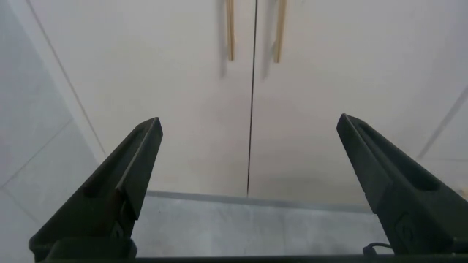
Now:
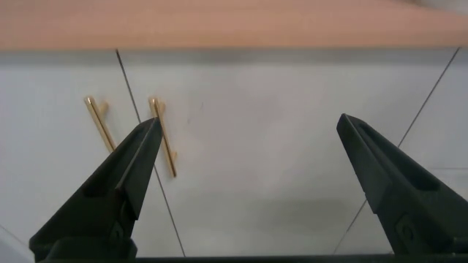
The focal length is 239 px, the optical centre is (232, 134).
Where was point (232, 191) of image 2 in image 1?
[319, 94]
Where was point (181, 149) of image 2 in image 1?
[289, 37]
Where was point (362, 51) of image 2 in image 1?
out of view
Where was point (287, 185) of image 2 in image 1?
[373, 89]
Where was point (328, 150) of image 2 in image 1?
[423, 44]
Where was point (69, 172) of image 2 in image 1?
[177, 64]
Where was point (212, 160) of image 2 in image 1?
[313, 52]
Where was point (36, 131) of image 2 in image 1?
[167, 12]
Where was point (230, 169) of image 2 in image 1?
[326, 64]
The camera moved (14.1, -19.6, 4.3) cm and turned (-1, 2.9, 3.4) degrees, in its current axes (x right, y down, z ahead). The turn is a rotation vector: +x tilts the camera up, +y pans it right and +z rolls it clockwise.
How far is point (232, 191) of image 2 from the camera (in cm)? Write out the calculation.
Same point in image 1: (319, 94)
Lens distortion: small
With the camera's turn undone = (319, 94) rotated by (1, -2.9, -3.4) degrees = (303, 86)
Shift in y = 86 - 191 = -105 px
Pixels from centre = 86 - 134 = -48 px
Depth = (focal length × move down - pixels from centre × move ahead) / shift = (239 × (-19.6) - (-48) × 4.3) / (-105) = (-4684.4 - (-206.4)) / (-105) = -4478 / (-105) = 42.6 cm
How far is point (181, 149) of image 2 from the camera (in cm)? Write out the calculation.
Same point in image 1: (289, 37)
Lens distortion: small
With the camera's turn undone = (289, 37) rotated by (1, -2.9, -3.4) degrees = (271, 30)
Shift in y = 30 - 149 = -119 px
Pixels from centre = 30 - 134 = -104 px
Depth = (focal length × move down - pixels from centre × move ahead) / shift = (239 × (-19.6) - (-104) × 4.3) / (-119) = (-4684.4 - (-447.2)) / (-119) = -4237.2 / (-119) = 35.6 cm
